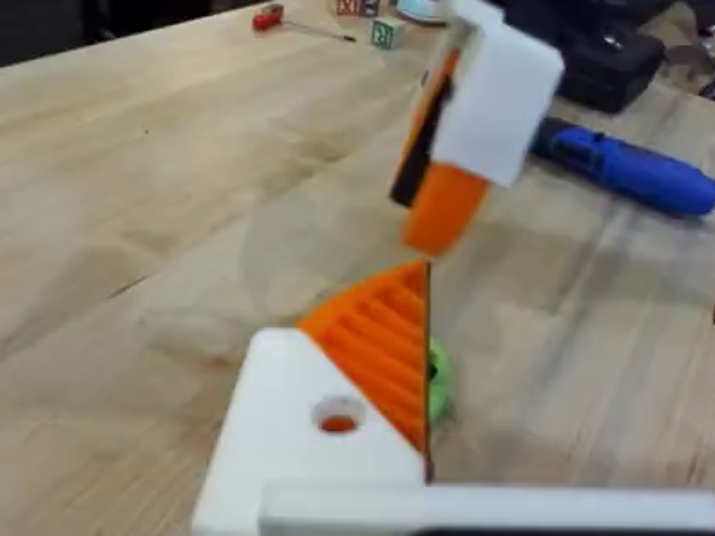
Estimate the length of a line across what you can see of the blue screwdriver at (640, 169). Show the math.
Real span: about 4.4 cm
Edge pixels: (630, 196), (648, 151)
Span in the image = sqrt((648 - 630)^2 + (196 - 151)^2) = 48 px
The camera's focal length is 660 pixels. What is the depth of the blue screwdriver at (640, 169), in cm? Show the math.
Depth = focal length * real span / span in the image = 660 * 4.4 / 48 = 60.5 cm
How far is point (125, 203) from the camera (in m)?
0.469
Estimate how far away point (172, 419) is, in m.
0.331
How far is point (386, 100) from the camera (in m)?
0.693
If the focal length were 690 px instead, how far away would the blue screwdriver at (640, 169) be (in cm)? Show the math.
Depth = focal length * real span / span in the image = 690 * 4.4 / 48 = 63.3 cm
